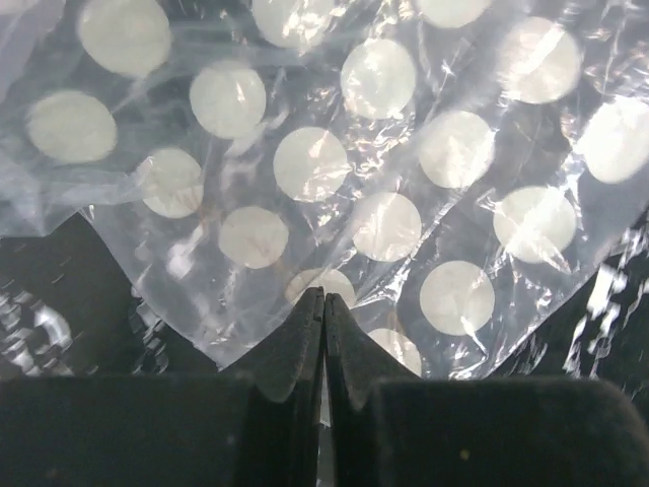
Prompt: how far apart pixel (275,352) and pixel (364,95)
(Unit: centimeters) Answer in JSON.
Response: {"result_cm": 13}

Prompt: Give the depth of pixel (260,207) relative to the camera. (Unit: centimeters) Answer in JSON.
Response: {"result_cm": 21}

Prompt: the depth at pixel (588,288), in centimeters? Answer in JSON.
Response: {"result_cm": 23}

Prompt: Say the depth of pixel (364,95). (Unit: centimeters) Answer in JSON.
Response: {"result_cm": 18}

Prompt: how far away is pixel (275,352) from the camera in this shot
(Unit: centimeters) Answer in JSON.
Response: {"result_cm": 9}

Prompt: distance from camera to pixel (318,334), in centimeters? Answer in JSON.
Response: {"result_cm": 11}

